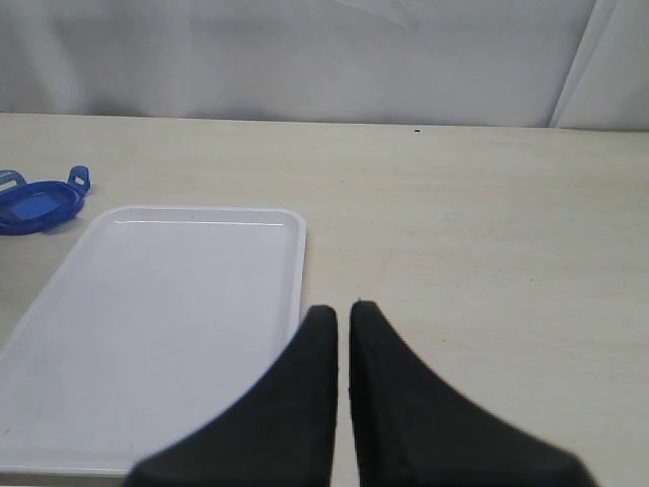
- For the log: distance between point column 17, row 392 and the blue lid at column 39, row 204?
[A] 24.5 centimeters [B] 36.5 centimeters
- A
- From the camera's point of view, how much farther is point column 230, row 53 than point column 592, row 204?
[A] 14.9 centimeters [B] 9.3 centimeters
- A
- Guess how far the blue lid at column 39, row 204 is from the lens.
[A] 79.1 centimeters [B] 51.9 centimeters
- B
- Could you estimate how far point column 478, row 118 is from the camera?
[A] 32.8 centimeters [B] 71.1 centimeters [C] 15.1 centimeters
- B
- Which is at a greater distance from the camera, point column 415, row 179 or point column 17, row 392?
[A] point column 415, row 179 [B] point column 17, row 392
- A
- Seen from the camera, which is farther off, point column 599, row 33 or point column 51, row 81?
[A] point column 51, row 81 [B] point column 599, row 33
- A
